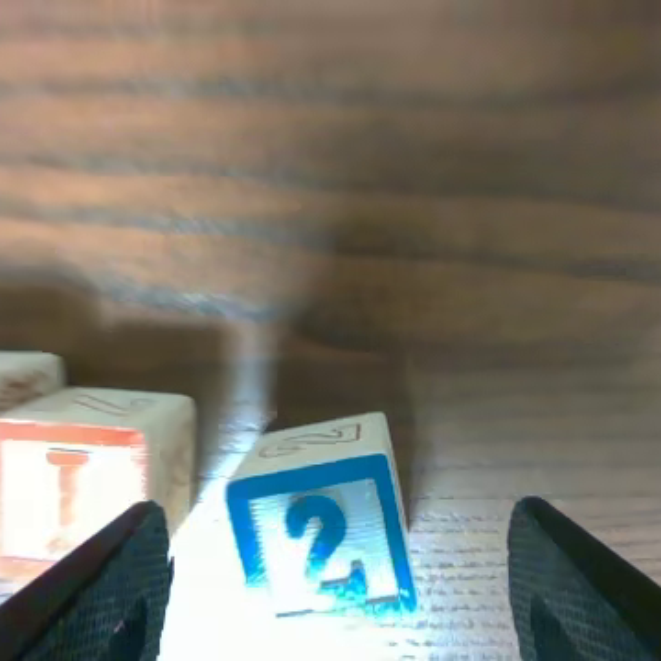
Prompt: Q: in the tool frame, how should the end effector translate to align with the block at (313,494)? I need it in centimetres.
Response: left: 0.3, then up: 0.3

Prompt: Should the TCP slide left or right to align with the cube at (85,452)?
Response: left

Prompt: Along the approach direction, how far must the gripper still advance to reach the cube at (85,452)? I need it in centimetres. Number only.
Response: 1.4

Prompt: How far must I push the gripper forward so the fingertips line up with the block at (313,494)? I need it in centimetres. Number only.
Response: 0.9

